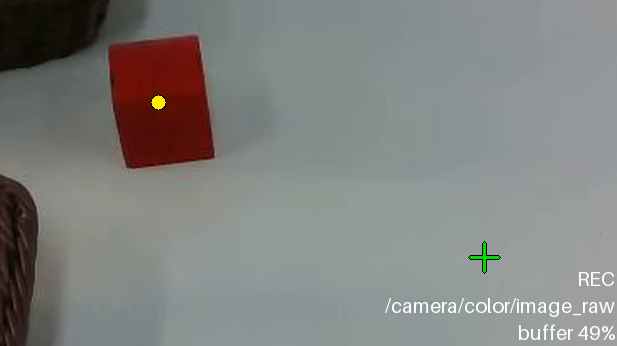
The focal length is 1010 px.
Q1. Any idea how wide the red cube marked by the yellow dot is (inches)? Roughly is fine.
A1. 2 inches.

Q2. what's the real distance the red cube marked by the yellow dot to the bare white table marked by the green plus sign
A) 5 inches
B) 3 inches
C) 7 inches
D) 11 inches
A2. C) 7 inches

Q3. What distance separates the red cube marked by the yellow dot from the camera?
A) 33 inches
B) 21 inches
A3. B) 21 inches

